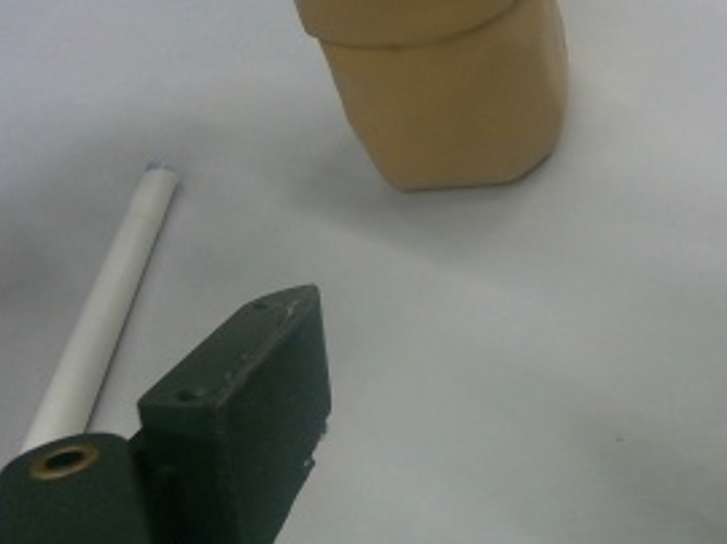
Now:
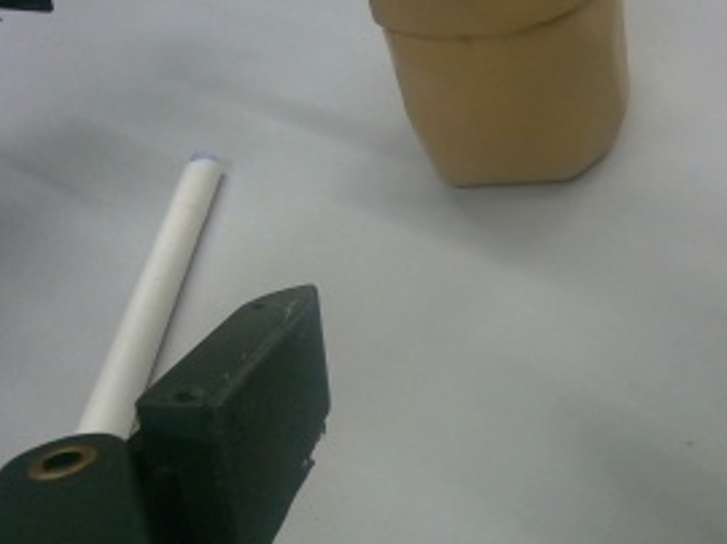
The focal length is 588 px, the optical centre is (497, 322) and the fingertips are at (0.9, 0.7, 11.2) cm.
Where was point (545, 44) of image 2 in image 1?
[471, 51]
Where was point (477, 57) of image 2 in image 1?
[407, 65]
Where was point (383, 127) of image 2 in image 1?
[325, 135]
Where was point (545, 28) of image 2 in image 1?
[469, 36]
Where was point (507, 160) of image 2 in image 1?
[448, 164]
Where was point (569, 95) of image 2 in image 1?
[502, 100]
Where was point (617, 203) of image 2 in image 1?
[561, 203]
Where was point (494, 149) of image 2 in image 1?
[433, 154]
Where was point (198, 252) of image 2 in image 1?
[151, 263]
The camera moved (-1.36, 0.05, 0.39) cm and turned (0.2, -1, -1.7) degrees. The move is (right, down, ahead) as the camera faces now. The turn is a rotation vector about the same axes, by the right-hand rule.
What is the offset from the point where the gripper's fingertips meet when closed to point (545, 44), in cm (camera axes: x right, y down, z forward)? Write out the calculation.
In image 1: (471, 51)
Lens distortion: small
Without the rotation = (471, 51) rotated by (-0.2, 1, 1.7) degrees = (489, 53)
Parallax in x = 489 − 545 = -56 px
Pixels from centre = 489 − 497 = -8 px
Depth = (focal length × move right − pixels from centre × move ahead) ÷ parallax = (588 × (-1.36) − (-8) × 0.39) ÷ (-56) = (-799.68 − (-3.12)) ÷ (-56) = -796.56 ÷ (-56) = 14.2 cm
Right of the camera = (x − centre x) × depth ÷ focal length = (545 − 497) × 14.2 ÷ 588 = 1.2 cm
Down from the camera = (y − centre y) × depth ÷ focal length = (44 − 322) × 14.2 ÷ 588 = -6.7 cm
Offset = (right, down, depth) − fingertips = (1.2, -6.7, 14.2) − (0.9, 0.7, 11.2) = (0.3, -7.4, 3.0) cm
Would closing now pinch that exact spot? no
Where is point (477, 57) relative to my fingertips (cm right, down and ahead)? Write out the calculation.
In image 1: (407, 65)
Lens distortion: small
Without the rotation = (407, 65) rotated by (-0.2, 1, 1.7) degrees = (425, 66)
Parallax in x = 425 − 477 = -52 px
Pixels from centre = 425 − 497 = -72 px
Depth = (focal length × move right − pixels from centre × move ahead) ÷ parallax = (588 × (-1.36) − (-72) × 0.39) ÷ (-52) = (-799.68 − (-28.08)) ÷ (-52) = -771.6 ÷ (-52) = 14.8 cm
Right of the camera = (x − centre x) × depth ÷ focal length = (477 − 497) × 14.8 ÷ 588 = -0.5 cm
Down from the camera = (y − centre y) × depth ÷ focal length = (57 − 322) × 14.8 ÷ 588 = -6.7 cm
Offset = (right, down, depth) − fingertips = (-0.5, -6.7, 14.8) − (0.9, 0.7, 11.2) = (-1.4, -7.4, 3.6) cm
Would closing now pinch that exact spot? no
